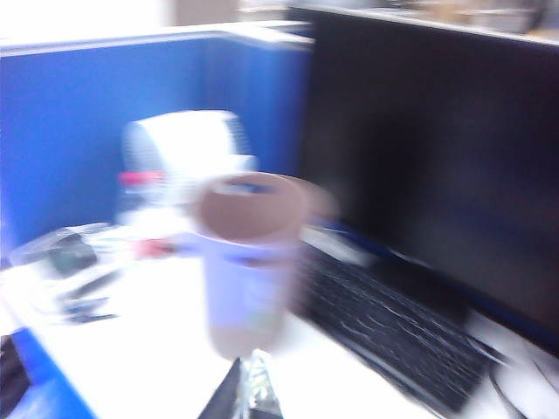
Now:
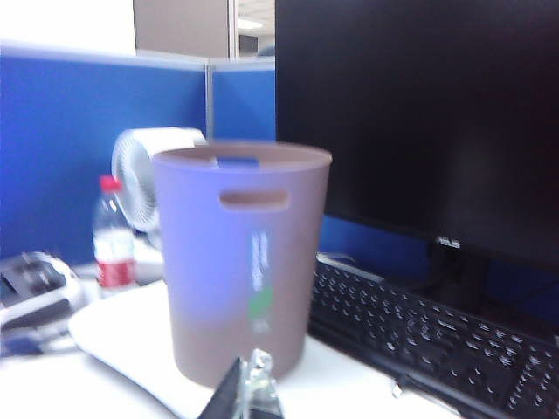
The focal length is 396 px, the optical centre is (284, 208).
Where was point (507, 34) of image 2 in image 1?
[479, 116]
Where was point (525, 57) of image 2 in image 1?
[490, 138]
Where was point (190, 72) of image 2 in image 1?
[204, 38]
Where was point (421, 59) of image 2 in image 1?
[408, 113]
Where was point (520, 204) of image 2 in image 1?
[469, 243]
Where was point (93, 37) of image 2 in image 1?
out of view
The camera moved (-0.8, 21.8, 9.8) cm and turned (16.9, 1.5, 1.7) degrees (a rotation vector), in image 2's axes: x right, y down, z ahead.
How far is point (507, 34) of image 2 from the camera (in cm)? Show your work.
Match in image 1: (479, 116)
Lens distortion: small
Corrected for the turn = (479, 116) rotated by (-16.9, -1.5, -1.7) degrees = (460, 229)
Parallax in y = 229 - 34 = 195 px
Pixels from centre = 229 - 208 = 21 px
Depth = (focal length * move down - pixels from centre * move ahead) / parallax = (396 * 21.8 - 21 * 9.8) / 195 = (8632.8 - 205.8) / 195 = 8427 / 195 = 43.2 cm
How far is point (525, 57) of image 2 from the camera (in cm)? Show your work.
Match in image 1: (490, 138)
Lens distortion: small
Corrected for the turn = (490, 138) rotated by (-16.9, -1.5, -1.7) degrees = (475, 250)
Parallax in y = 250 - 57 = 193 px
Pixels from centre = 250 - 208 = 42 px
Depth = (focal length * move down - pixels from centre * move ahead) / parallax = (396 * 21.8 - 42 * 9.8) / 193 = (8632.8 - 411.6) / 193 = 8221.2 / 193 = 42.6 cm
